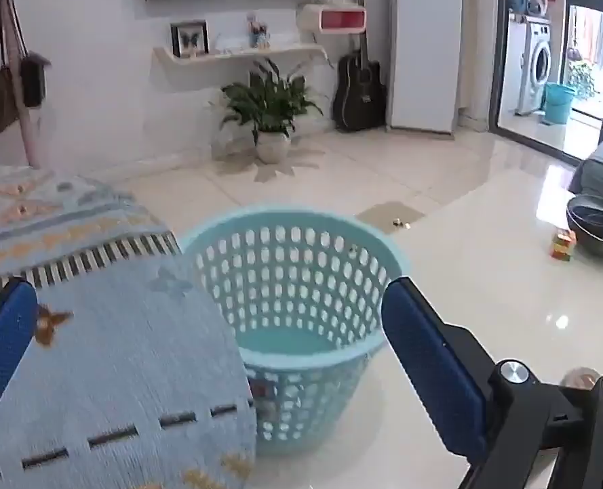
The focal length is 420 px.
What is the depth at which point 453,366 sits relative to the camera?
8.3cm

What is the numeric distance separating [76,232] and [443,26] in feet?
8.560

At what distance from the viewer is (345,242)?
21.54 inches

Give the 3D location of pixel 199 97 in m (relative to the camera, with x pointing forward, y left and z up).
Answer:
(2.019, 0.520, 0.757)

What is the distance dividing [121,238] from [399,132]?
2.650 meters

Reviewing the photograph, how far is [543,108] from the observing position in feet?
11.214

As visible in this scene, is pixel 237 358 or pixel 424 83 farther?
pixel 424 83

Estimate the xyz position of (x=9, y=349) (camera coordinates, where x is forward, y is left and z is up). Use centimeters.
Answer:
(8.0, 6.7, -2.9)

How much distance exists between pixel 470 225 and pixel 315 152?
1.495 m

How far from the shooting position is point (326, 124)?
2.649 m

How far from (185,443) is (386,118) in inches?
109.20

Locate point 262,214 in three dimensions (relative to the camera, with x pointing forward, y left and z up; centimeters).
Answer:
(54.8, 5.2, 4.0)

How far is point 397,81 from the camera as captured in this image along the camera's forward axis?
2.538 m

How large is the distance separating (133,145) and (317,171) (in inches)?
37.80

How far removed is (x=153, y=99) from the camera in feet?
6.131

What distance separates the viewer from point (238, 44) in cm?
201.2

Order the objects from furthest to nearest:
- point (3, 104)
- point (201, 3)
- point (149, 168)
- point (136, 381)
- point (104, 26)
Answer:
1. point (149, 168)
2. point (201, 3)
3. point (104, 26)
4. point (3, 104)
5. point (136, 381)

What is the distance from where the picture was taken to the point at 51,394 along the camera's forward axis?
0.200 m

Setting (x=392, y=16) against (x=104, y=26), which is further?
(x=392, y=16)

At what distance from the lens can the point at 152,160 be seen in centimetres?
203.4

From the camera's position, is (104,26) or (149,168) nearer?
(104,26)

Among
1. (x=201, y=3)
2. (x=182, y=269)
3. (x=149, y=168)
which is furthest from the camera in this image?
(x=149, y=168)

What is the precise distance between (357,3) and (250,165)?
50.73 inches
